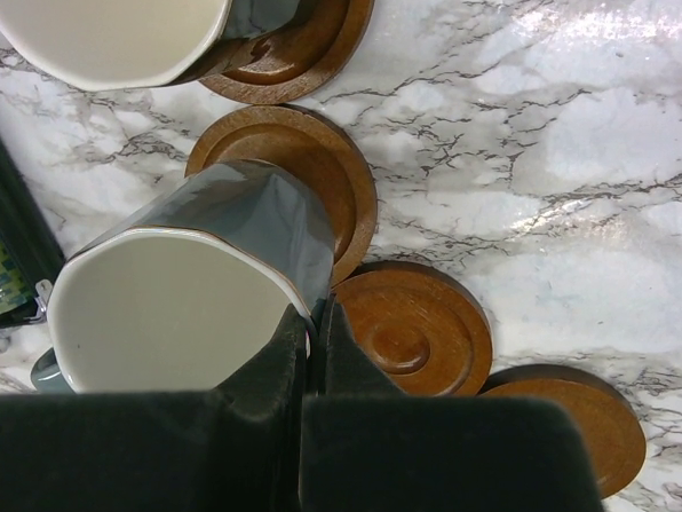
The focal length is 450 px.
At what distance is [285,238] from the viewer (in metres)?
0.147

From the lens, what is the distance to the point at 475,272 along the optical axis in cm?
24.9

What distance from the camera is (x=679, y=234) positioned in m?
0.217

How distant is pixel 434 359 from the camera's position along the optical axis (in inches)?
10.59

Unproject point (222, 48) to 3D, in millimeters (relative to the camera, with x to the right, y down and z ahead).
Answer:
(-31, -55, 118)

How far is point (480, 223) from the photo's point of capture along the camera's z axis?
0.775ft

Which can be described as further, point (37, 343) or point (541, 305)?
point (37, 343)

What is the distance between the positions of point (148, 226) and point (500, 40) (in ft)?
0.558

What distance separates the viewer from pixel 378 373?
3.47 inches

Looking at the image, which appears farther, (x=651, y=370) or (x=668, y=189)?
(x=651, y=370)

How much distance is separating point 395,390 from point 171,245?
0.108 m

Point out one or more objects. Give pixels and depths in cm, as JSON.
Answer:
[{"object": "black mug", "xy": [271, 6], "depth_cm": 14.3}]

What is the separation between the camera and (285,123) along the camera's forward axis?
22.3 centimetres

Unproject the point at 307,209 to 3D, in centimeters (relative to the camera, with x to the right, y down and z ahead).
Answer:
(-1.5, -2.0, 19.5)

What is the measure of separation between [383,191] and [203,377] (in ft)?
0.431

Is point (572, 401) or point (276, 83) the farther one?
point (572, 401)

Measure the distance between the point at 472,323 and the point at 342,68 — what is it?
151 millimetres

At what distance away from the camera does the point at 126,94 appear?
0.812ft
